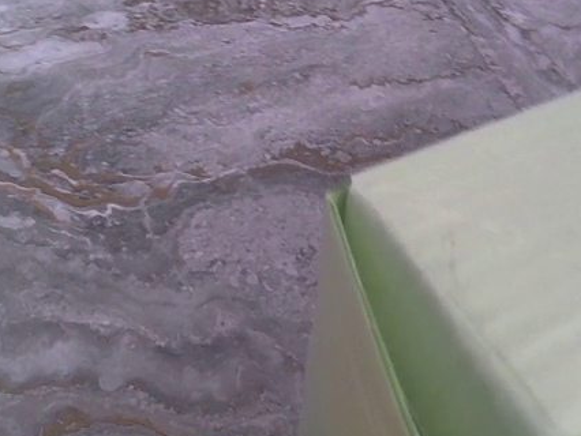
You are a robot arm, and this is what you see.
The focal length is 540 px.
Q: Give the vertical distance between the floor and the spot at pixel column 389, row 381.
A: 94 mm
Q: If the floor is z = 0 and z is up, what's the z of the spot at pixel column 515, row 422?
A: 108 mm
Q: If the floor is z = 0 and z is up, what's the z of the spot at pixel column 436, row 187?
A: 107 mm
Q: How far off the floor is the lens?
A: 149 mm
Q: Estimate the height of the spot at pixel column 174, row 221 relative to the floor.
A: 0 mm
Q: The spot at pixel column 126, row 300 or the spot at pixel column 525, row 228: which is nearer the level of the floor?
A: the spot at pixel column 126, row 300
